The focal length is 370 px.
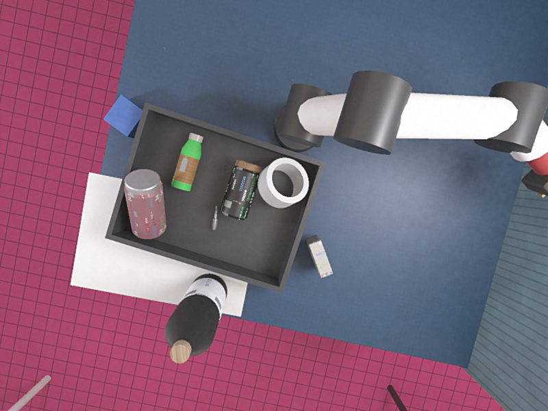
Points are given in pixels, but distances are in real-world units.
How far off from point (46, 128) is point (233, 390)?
54.65 inches

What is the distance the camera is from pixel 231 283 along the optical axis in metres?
0.887

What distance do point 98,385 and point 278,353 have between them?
80.7cm

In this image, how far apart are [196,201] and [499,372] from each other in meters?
0.772

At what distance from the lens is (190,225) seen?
2.854 feet

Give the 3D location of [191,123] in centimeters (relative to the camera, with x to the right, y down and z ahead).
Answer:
(-17.5, -17.3, 78.8)

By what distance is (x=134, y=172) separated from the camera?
2.484 ft

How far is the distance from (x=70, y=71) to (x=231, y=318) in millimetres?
1241

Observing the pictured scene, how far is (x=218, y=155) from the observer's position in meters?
0.858

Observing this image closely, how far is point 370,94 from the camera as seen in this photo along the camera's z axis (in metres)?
0.490

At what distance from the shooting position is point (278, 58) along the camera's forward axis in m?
0.849

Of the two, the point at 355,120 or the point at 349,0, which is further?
the point at 349,0

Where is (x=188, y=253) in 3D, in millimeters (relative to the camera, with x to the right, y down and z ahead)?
(-193, 109, 843)

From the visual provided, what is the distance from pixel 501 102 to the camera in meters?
0.568

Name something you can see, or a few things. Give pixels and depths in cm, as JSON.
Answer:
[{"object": "jar", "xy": [145, 203], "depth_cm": 74.3}, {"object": "bottle", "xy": [196, 318], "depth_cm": 63.7}, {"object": "box", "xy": [318, 256], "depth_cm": 80.9}]

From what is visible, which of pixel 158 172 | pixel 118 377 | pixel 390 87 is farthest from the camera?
pixel 118 377

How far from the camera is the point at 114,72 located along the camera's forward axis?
5.059 feet

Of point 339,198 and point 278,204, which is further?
point 339,198
